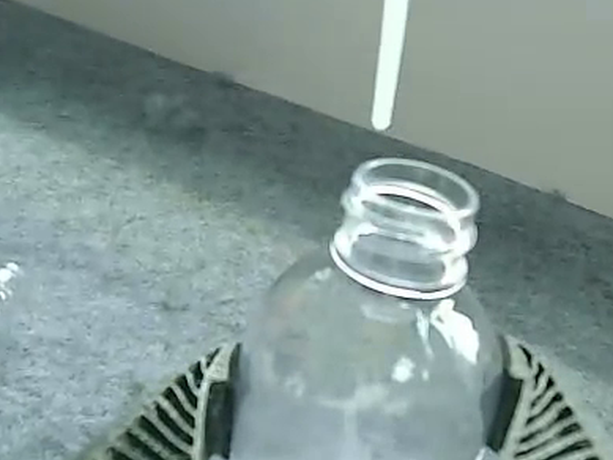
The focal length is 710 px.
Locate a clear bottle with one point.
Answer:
(375, 382)

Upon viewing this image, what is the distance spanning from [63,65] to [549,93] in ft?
1.044

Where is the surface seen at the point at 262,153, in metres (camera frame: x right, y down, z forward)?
(-0.027, -0.047, 0.438)

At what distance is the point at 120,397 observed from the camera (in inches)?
10.60

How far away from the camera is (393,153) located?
46.6 centimetres

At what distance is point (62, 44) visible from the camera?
1.686ft

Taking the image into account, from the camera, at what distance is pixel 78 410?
0.858 ft

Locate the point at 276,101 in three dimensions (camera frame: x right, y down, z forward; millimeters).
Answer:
(-21, -91, 501)

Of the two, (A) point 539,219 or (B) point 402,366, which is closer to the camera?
(B) point 402,366

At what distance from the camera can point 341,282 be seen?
108 mm

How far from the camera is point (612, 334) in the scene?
34.7cm

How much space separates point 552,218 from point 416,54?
13.5cm

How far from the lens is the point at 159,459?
0.319 ft

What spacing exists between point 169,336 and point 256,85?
26.2 cm

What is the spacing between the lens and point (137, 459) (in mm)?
95

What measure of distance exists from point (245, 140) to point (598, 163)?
0.222 metres

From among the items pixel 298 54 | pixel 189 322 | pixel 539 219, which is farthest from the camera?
pixel 298 54

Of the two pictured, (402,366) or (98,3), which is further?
(98,3)
